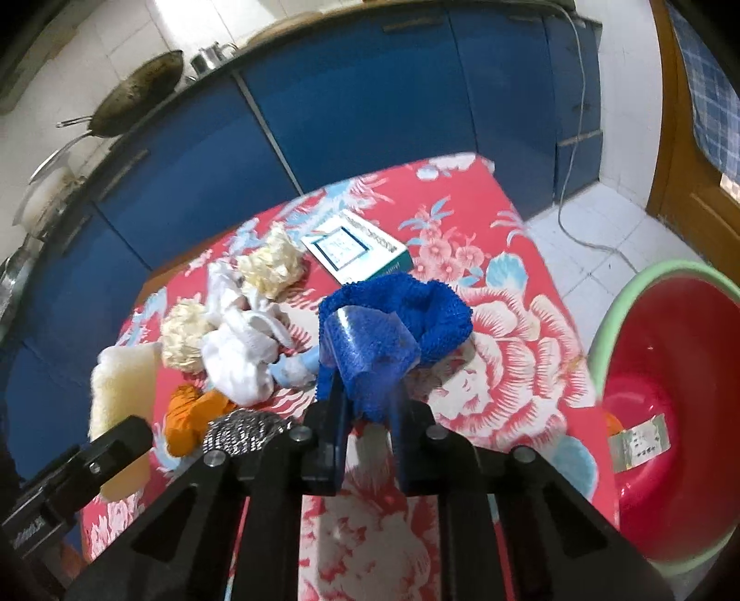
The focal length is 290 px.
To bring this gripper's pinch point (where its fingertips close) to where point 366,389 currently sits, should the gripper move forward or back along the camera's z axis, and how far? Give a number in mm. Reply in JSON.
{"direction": "back", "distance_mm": 26}

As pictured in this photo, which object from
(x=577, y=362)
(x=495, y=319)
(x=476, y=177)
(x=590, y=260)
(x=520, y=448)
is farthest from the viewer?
(x=590, y=260)

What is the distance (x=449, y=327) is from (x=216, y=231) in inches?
22.09

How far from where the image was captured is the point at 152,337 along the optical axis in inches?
11.26

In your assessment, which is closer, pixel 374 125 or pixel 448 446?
pixel 448 446

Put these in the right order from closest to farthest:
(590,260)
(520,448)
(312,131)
1. (520,448)
2. (312,131)
3. (590,260)

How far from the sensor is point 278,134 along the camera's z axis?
1.487 ft

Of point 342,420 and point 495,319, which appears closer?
point 342,420

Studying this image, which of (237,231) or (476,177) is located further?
(237,231)

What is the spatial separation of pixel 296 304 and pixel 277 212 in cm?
17.2

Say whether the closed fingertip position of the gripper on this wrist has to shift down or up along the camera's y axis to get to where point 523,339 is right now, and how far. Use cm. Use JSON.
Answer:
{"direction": "up", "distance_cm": 1.9}

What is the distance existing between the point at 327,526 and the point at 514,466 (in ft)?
0.345

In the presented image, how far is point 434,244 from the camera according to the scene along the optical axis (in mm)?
206

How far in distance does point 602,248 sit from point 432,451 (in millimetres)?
1075

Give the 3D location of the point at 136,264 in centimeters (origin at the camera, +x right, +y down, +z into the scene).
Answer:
(-51.7, -9.5, 47.6)

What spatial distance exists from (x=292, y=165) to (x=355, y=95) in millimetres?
195

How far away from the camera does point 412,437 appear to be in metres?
0.081

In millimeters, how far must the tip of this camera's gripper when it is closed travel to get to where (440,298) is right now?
58

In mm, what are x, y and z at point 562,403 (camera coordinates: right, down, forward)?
(97, 48, 111)

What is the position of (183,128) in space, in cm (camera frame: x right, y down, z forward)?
(-33.8, -32.8, 36.2)

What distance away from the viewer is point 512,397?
123 mm

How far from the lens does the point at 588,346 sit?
0.597 meters

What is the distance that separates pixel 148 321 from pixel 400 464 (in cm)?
40.5

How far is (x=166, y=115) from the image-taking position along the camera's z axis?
328mm

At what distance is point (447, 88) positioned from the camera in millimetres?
492

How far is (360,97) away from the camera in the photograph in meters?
0.458

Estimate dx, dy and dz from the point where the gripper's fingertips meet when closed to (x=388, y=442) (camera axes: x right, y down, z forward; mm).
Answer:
(9, 33, 4)
